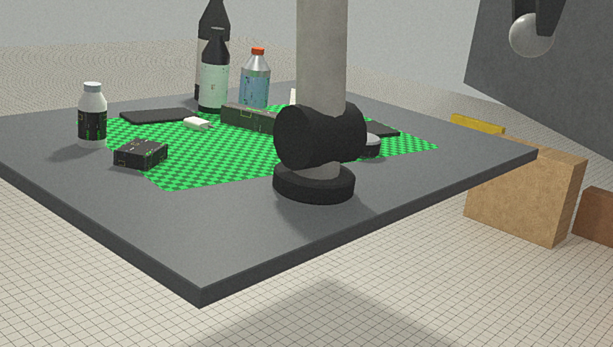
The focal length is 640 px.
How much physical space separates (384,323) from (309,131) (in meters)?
1.304

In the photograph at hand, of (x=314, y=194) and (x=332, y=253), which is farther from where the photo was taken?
(x=332, y=253)

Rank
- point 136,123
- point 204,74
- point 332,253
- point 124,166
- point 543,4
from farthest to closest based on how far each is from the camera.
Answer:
1. point 332,253
2. point 204,74
3. point 136,123
4. point 124,166
5. point 543,4

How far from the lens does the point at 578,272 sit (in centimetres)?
268.7

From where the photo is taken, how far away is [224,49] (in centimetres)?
144.2

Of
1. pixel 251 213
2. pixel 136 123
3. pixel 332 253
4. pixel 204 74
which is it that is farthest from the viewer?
pixel 332 253

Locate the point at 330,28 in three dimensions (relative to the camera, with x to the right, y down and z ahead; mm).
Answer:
(38, -225, 1001)

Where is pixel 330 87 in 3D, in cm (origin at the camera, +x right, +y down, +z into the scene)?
(3.8, -13.7, 102.2)

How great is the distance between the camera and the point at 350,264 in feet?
8.241

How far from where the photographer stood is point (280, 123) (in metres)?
1.061

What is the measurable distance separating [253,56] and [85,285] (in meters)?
1.110

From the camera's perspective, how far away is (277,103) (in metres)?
1.640

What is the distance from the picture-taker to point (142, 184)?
41.01 inches

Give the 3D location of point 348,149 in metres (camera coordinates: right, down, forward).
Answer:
(0.068, -0.040, 1.055)

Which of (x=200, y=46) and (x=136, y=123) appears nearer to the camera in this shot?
(x=136, y=123)

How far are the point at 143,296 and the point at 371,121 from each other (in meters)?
1.051

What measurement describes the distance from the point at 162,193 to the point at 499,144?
0.856 m

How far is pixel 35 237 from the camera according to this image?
2.419m

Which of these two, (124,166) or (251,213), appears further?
(124,166)

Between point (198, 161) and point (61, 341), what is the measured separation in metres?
0.995

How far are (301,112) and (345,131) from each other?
8.0 cm

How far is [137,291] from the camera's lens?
2.154 meters

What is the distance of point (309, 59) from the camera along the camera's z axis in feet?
3.328
